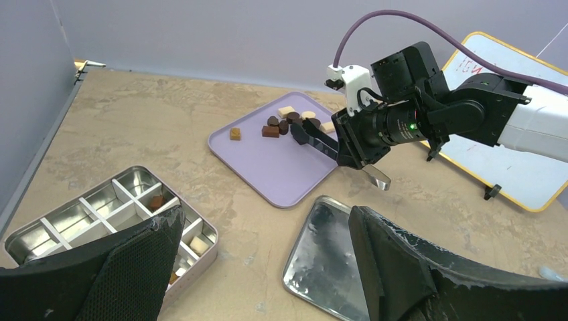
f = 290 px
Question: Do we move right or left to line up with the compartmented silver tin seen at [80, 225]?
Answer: To bring the tool in line with the compartmented silver tin seen at [80, 225], nudge it left.

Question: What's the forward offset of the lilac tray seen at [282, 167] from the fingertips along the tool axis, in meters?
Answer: In the gripper's forward direction, the gap from the tips to the lilac tray seen at [282, 167] measures 0.294 meters.

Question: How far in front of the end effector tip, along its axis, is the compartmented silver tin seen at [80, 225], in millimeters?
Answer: The approach-axis offset between the TCP and the compartmented silver tin seen at [80, 225] is 118 millimeters.

